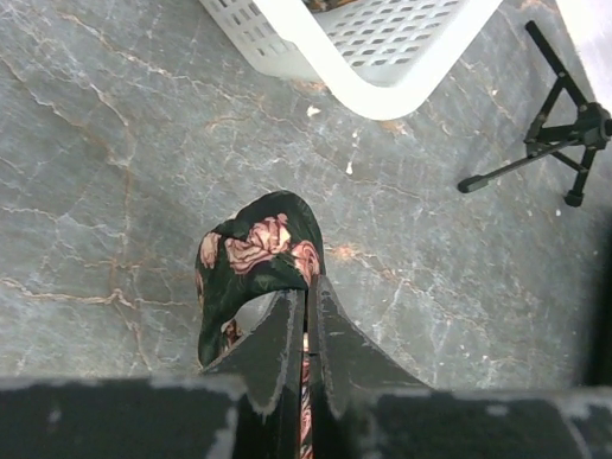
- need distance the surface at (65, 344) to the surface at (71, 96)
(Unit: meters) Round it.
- 0.12 meters
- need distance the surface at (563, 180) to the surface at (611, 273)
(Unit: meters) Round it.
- 0.16 meters
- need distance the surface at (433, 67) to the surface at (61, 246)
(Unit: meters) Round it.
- 0.19 meters
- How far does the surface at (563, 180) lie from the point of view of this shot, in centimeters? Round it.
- 52 centimeters
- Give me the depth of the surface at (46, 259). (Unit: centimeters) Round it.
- 24 centimeters
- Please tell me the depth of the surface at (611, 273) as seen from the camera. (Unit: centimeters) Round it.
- 60 centimeters
